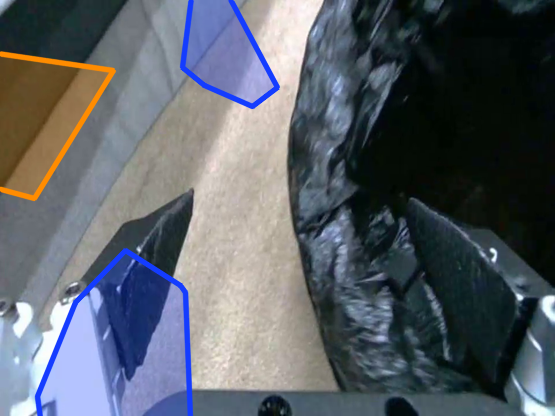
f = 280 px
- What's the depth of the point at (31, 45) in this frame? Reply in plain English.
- Depth: 22.6cm.
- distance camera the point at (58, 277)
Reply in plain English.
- 41.1cm from the camera.
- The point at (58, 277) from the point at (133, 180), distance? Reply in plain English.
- About 14.8cm, straight-line.
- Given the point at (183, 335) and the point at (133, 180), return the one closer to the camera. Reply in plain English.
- The point at (183, 335) is closer to the camera.
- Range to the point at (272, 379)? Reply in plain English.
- Depth: 34.1cm.
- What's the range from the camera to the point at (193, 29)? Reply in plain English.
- Roughly 48.3cm from the viewpoint.
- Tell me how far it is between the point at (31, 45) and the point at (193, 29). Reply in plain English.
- I'd say 29.4cm.
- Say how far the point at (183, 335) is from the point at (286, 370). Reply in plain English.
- Looks like 13.8cm.
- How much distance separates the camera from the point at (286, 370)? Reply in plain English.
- Estimated at 34.4cm.
